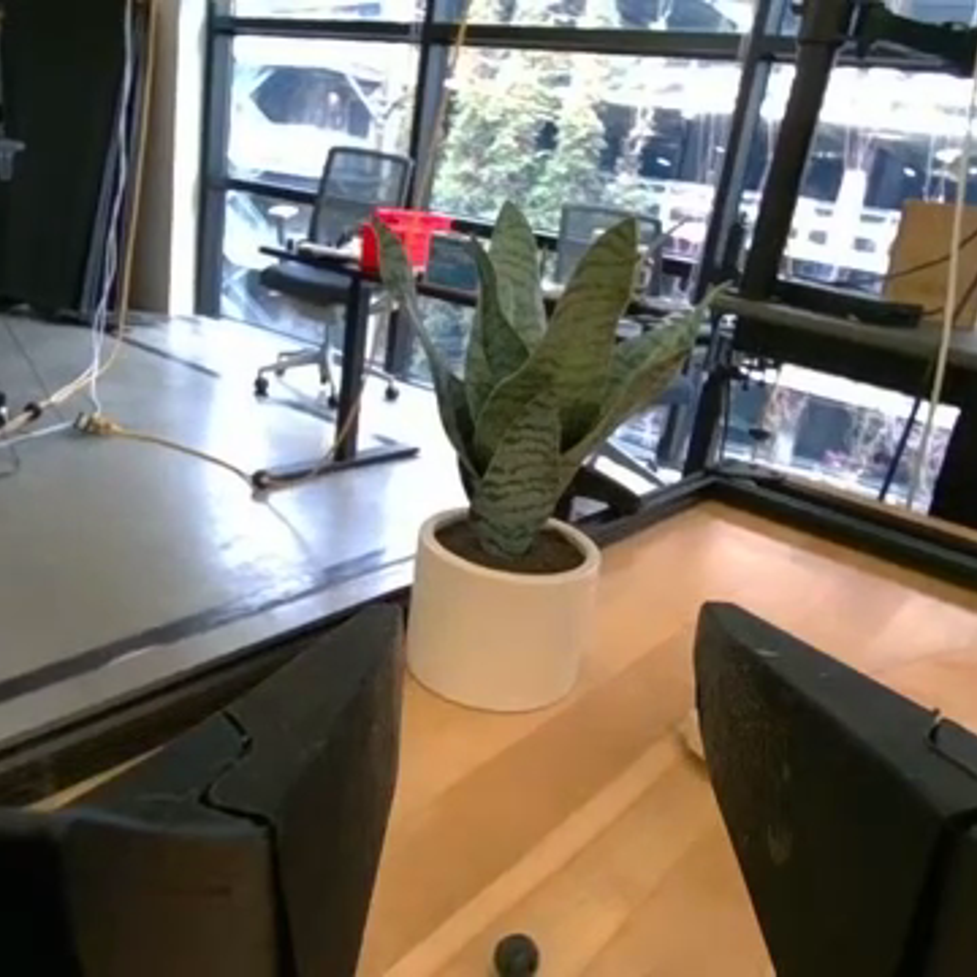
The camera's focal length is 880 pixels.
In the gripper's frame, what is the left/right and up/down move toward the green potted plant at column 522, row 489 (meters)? right 0.012 meters and down 0.089 meters
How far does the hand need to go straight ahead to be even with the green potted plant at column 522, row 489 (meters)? about 0.312 meters
